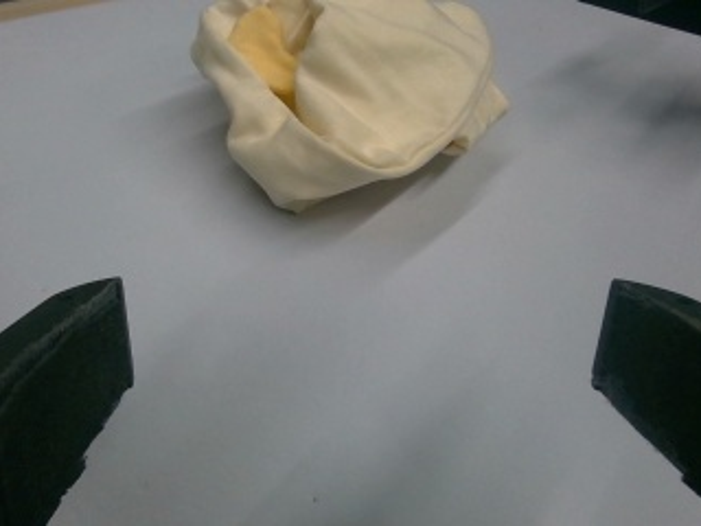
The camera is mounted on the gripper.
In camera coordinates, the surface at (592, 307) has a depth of 21.3 centimeters.
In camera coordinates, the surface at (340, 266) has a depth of 20.8 centimeters.
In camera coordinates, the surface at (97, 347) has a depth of 7.4 centimeters.
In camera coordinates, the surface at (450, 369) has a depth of 18.0 centimeters.
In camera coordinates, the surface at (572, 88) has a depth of 36.7 centimeters.
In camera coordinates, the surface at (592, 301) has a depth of 21.6 centimeters.
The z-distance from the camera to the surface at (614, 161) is 30.1 centimeters.
